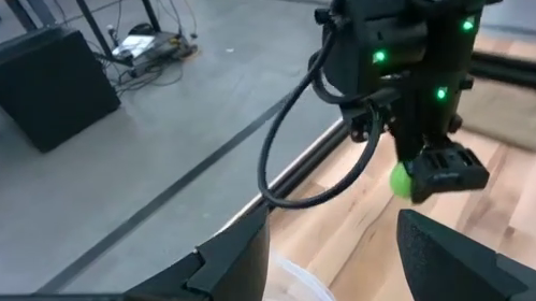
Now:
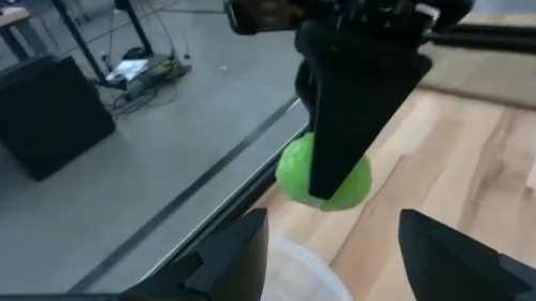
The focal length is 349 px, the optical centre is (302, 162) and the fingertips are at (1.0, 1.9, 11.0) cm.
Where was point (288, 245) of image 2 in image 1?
[290, 266]
